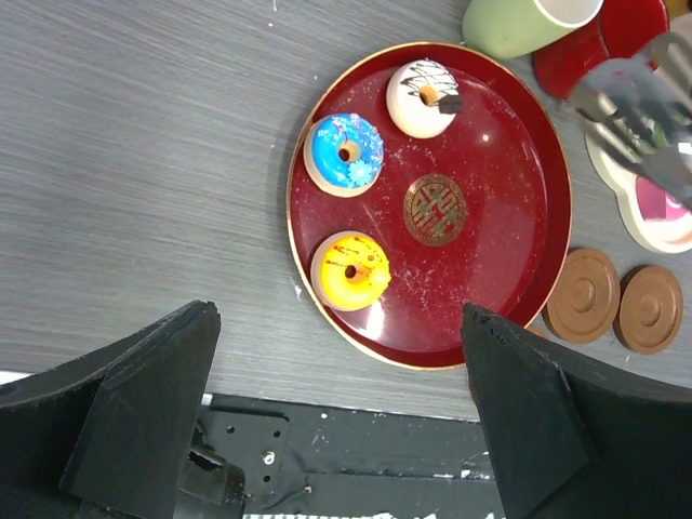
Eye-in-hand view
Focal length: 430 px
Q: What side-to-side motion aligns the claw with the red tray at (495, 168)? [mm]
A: right 158 mm
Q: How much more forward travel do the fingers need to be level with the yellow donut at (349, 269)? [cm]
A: 15.8 cm
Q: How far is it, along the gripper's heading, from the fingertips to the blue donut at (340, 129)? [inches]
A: 8.7 in
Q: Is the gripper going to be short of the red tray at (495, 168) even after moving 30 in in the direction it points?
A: no
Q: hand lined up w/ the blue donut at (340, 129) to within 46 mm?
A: no
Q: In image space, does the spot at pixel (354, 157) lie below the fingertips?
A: no
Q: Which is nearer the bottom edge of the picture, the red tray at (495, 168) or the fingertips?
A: the fingertips
